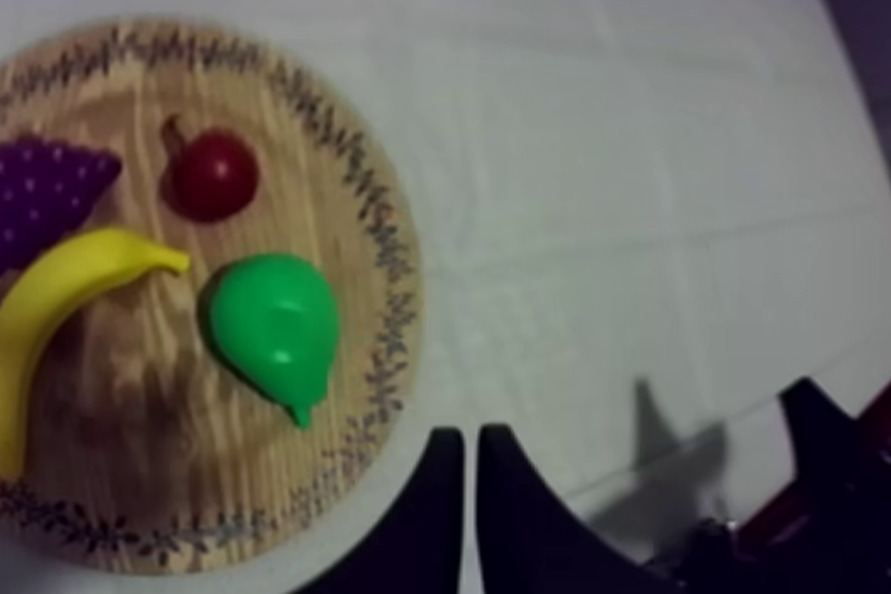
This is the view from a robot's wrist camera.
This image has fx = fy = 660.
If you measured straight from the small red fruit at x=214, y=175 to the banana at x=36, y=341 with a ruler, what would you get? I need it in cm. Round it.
~13 cm
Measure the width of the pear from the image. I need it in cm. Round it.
~8 cm
